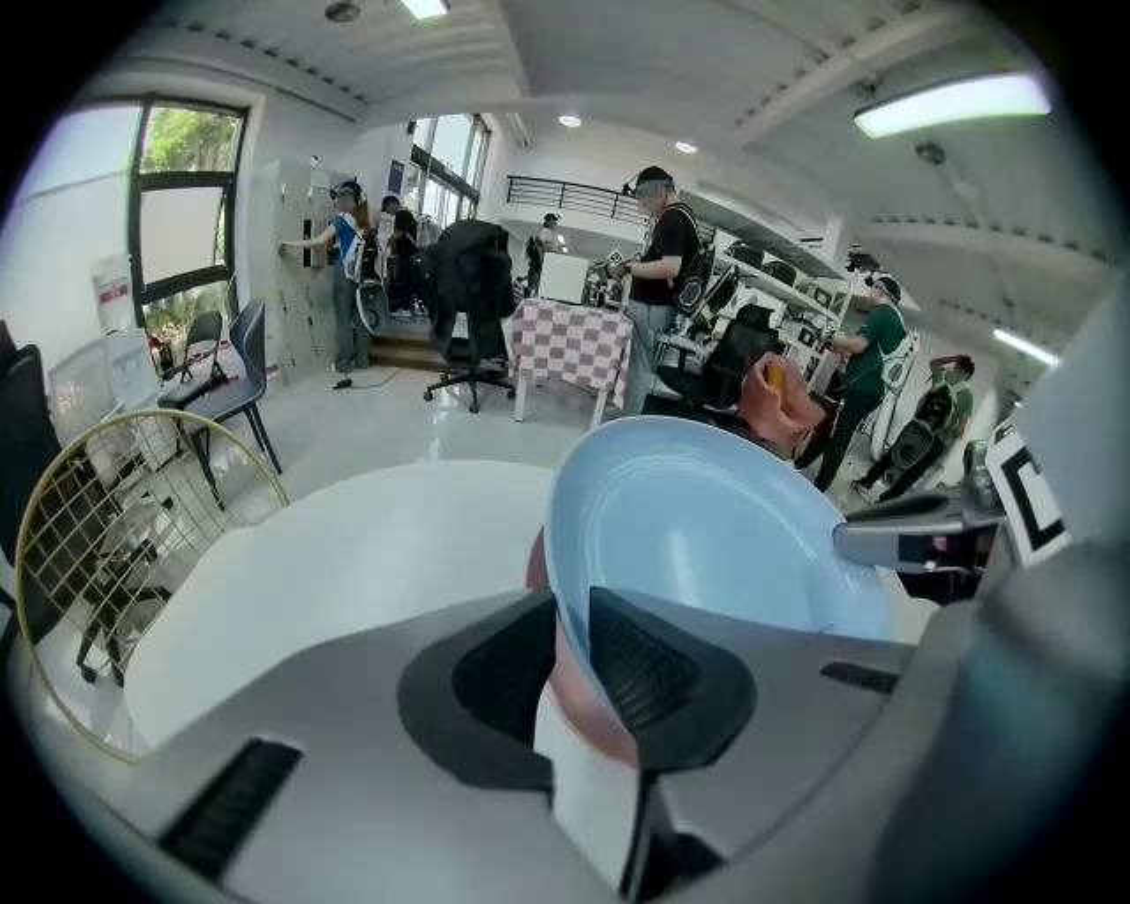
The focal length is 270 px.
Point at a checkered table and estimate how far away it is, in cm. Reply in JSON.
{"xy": [567, 336], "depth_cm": 139.6}
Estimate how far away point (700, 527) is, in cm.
17.1
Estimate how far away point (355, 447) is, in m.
1.221
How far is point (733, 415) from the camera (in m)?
2.320
